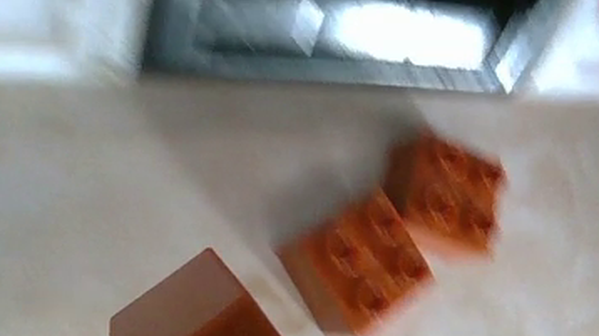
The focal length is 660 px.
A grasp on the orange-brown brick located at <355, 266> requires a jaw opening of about 3.6 centimetres.
